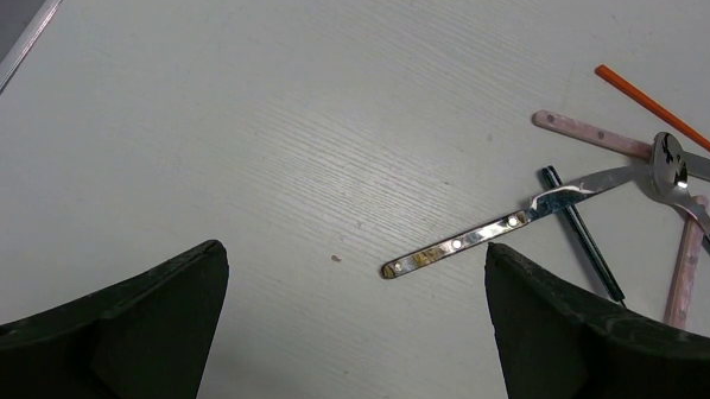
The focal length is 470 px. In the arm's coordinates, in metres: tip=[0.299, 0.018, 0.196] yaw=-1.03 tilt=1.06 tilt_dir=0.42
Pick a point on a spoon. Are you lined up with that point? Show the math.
Spoon: pixel (669, 173)
Where the gripper would land if lowered straight down: (308, 264)
Error right in the picture: about 0.280 m
Error up in the picture: about 0.071 m
Picture right, in the arm's axes = (cos(yaw), sin(yaw)) = (cos(-1.03), sin(-1.03)) = (0.515, -0.857)
Picture up, in the arm's axes = (-sin(yaw), cos(yaw)) = (0.857, 0.515)
Move = error right * picture right + error up * picture up = 0.280 * (0.515, -0.857) + 0.071 * (0.857, 0.515) = (0.205, -0.203) m
Target = tip + move = (0.299, 0.018) + (0.205, -0.203) = (0.504, -0.185) m
Length of the move = sqrt(0.205^2 + (-0.203)^2) = 0.289 m
Lined up (within 0.02 m)? 0.289 >= 0.02, so no
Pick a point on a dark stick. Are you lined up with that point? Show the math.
Dark stick: pixel (550, 176)
Where the gripper would land if lowered straight down: (308, 264)
Error right in the picture: about 0.185 m
Error up in the picture: about 0.070 m
Picture right, in the arm's axes = (cos(yaw), sin(yaw)) = (cos(-1.03), sin(-1.03)) = (0.515, -0.857)
Picture up, in the arm's axes = (-sin(yaw), cos(yaw)) = (0.857, 0.515)
Move = error right * picture right + error up * picture up = 0.185 * (0.515, -0.857) + 0.070 * (0.857, 0.515) = (0.155, -0.122) m
Target = tip + move = (0.299, 0.018) + (0.155, -0.122) = (0.454, -0.104) m
Length of the move = sqrt(0.155^2 + (-0.122)^2) = 0.197 m
Lined up (within 0.02 m)? 0.197 >= 0.02, so no
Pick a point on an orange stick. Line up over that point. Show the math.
Orange stick: pixel (613, 78)
Where the gripper would land if lowered straight down: (308, 264)
Error right in the picture: about 0.250 m
Error up in the picture: about 0.156 m
Picture right, in the arm's axes = (cos(yaw), sin(yaw)) = (cos(-1.03), sin(-1.03)) = (0.515, -0.857)
Picture up, in the arm's axes = (-sin(yaw), cos(yaw)) = (0.857, 0.515)
Move = error right * picture right + error up * picture up = 0.250 * (0.515, -0.857) + 0.156 * (0.857, 0.515) = (0.262, -0.134) m
Target = tip + move = (0.299, 0.018) + (0.262, -0.134) = (0.561, -0.116) m
Length of the move = sqrt(0.262^2 + (-0.134)^2) = 0.294 m
Lined up to begin with (within 0.02 m)? 0.294 >= 0.02, so no
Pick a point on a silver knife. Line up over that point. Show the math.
Silver knife: pixel (552, 201)
Where the gripper would land if lowered straight down: (308, 264)
Error right in the picture: about 0.186 m
Error up in the picture: about 0.049 m
Picture right, in the arm's axes = (cos(yaw), sin(yaw)) = (cos(-1.03), sin(-1.03)) = (0.515, -0.857)
Picture up, in the arm's axes = (-sin(yaw), cos(yaw)) = (0.857, 0.515)
Move = error right * picture right + error up * picture up = 0.186 * (0.515, -0.857) + 0.049 * (0.857, 0.515) = (0.138, -0.134) m
Target = tip + move = (0.299, 0.018) + (0.138, -0.134) = (0.437, -0.116) m
Length of the move = sqrt(0.138^2 + (-0.134)^2) = 0.192 m
Lined up to begin with (within 0.02 m)? 0.192 >= 0.02, so no
